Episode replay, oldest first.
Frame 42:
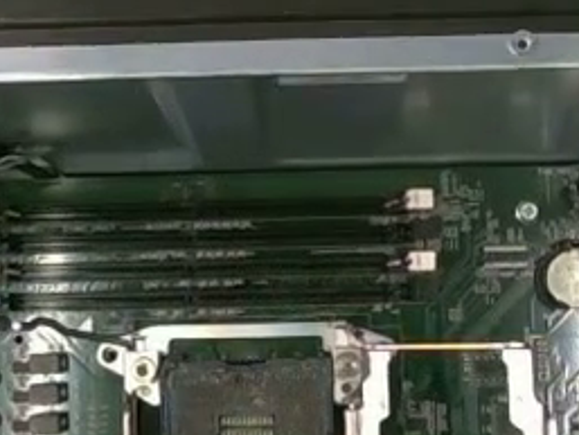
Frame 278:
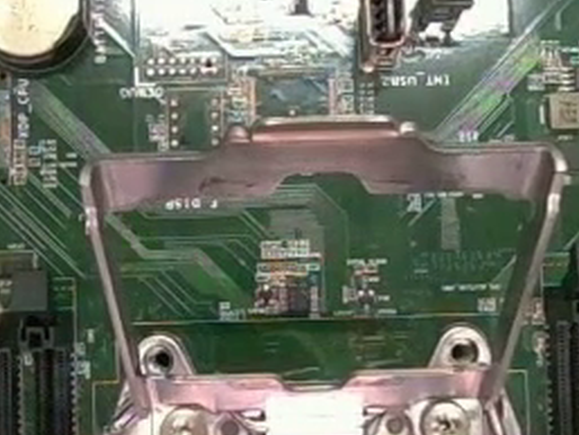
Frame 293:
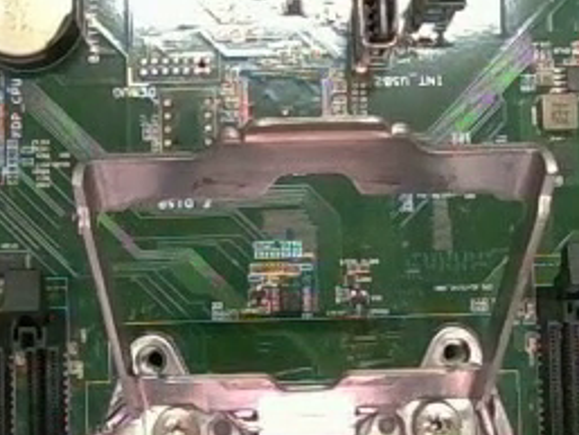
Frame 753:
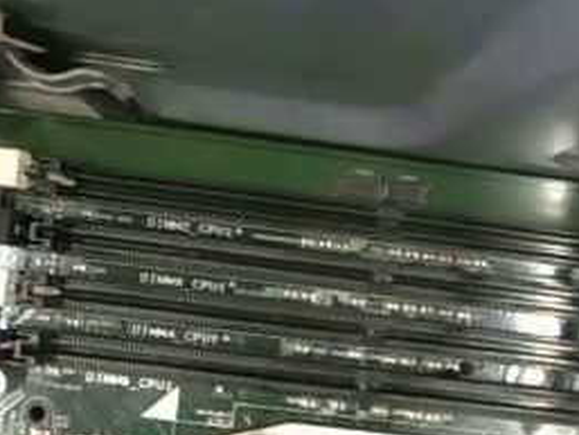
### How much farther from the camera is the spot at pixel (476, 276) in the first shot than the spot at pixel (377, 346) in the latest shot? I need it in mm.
143 mm

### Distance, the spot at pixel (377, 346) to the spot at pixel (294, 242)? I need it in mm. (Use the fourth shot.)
25 mm

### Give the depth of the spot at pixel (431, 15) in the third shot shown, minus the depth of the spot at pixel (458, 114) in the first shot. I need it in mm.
-82 mm

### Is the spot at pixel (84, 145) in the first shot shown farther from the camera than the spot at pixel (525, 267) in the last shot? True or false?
True

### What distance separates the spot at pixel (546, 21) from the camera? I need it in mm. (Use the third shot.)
173 mm

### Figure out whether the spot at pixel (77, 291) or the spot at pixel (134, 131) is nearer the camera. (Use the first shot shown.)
The spot at pixel (134, 131)

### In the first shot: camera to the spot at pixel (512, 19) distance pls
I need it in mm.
169 mm

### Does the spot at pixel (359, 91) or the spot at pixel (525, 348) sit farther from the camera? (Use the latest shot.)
The spot at pixel (525, 348)

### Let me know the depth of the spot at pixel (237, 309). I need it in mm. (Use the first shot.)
309 mm

